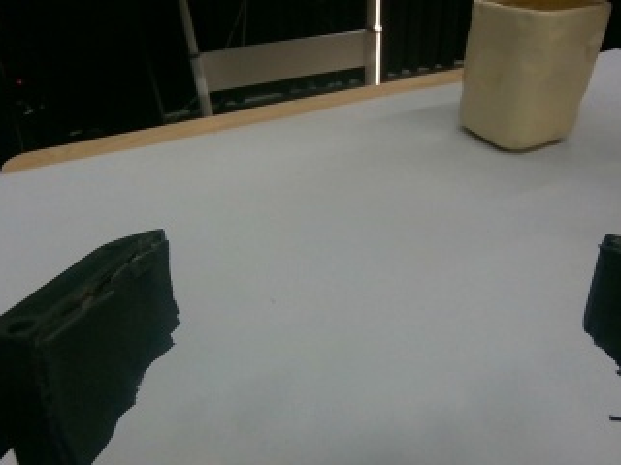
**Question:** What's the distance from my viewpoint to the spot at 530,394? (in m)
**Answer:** ~0.173 meters

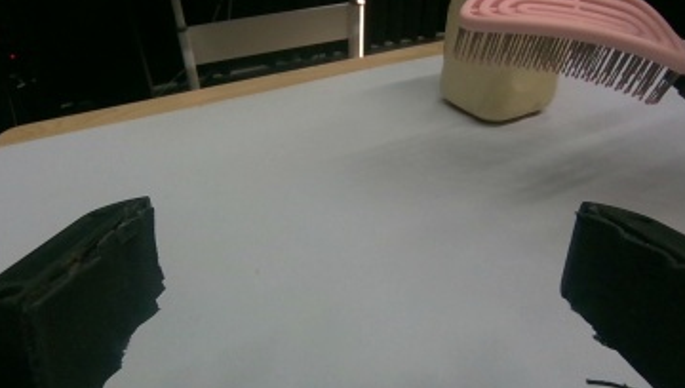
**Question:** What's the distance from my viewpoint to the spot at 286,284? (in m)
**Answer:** ~0.216 meters

